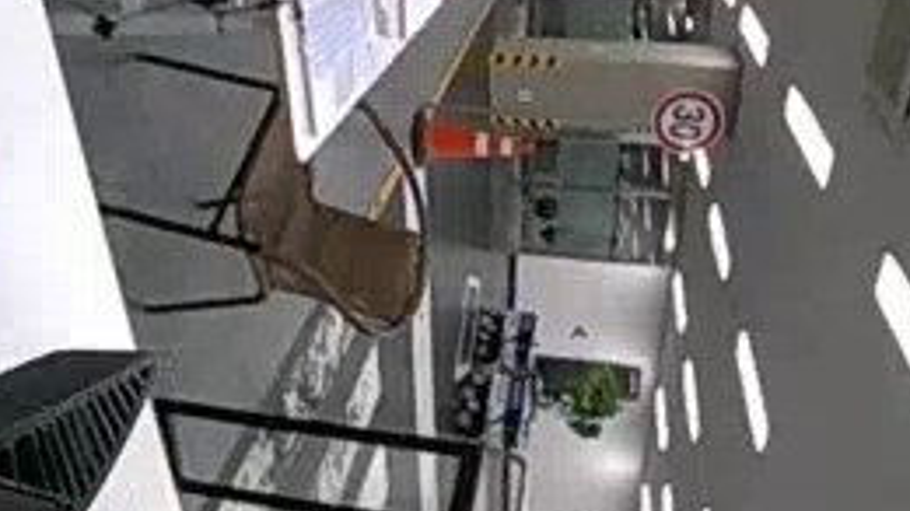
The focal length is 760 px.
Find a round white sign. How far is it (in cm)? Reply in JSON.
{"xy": [687, 120], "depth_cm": 489.5}
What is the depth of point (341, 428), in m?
2.054
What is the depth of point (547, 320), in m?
10.301
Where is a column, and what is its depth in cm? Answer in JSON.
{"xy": [617, 82], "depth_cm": 815.2}
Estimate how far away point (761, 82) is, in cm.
685.2
